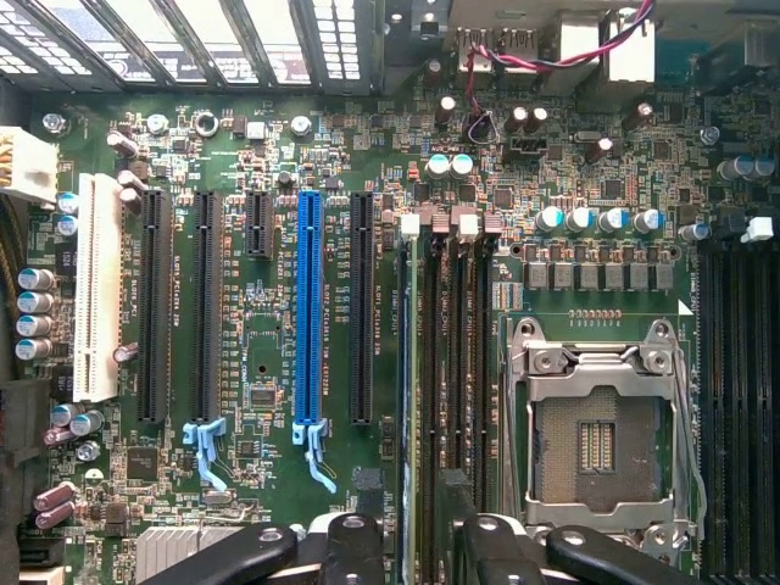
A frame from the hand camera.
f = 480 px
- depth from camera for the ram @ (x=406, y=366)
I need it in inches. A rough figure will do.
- 7 in.
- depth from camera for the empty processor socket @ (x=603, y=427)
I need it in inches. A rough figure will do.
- 8 in.
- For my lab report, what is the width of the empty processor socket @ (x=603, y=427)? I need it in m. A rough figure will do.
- 0.05 m.
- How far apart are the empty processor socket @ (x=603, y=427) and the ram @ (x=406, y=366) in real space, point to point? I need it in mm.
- 85 mm.
